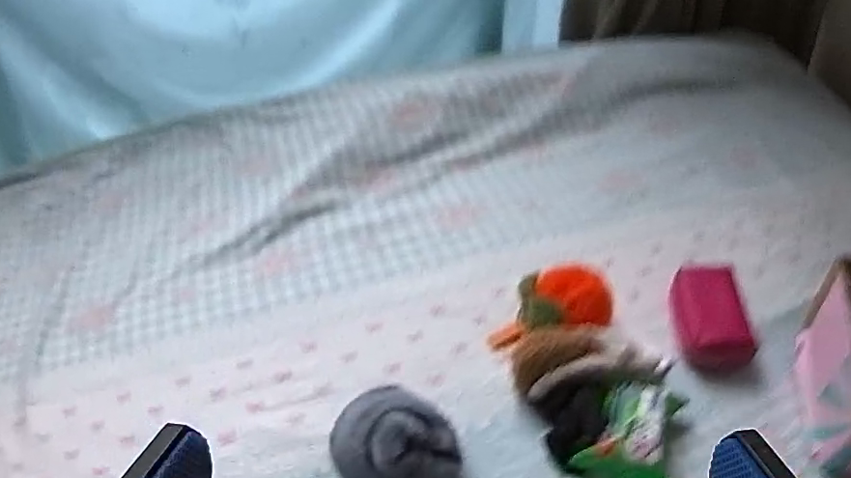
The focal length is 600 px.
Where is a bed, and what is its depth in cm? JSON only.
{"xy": [75, 300], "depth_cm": 54.1}
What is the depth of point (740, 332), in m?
0.49
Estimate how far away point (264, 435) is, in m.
0.45
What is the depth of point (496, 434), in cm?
46.8
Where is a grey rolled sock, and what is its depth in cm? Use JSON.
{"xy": [394, 460], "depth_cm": 38.1}
